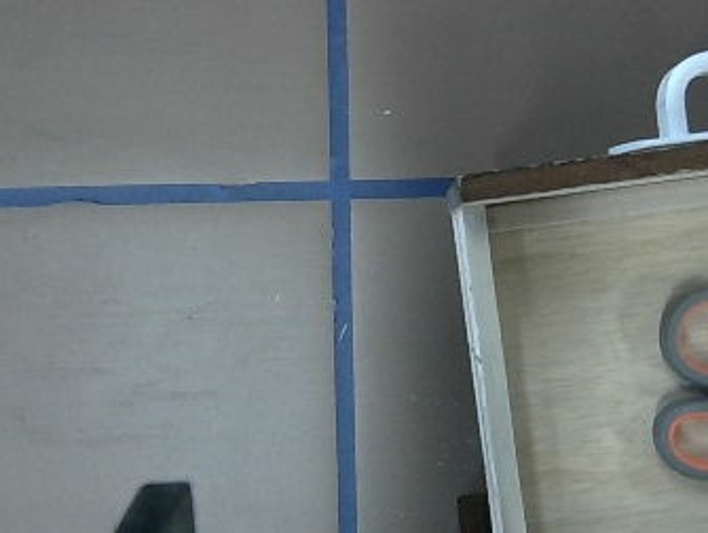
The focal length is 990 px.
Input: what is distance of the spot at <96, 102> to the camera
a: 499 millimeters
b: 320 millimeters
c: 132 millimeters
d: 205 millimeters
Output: a: 499 millimeters
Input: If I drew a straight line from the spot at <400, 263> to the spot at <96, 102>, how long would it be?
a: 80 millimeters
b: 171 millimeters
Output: b: 171 millimeters
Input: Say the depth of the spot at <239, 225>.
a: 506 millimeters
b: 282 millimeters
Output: a: 506 millimeters
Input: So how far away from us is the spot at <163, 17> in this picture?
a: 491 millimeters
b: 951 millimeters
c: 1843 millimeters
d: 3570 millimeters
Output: a: 491 millimeters
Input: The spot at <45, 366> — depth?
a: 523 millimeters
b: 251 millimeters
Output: a: 523 millimeters
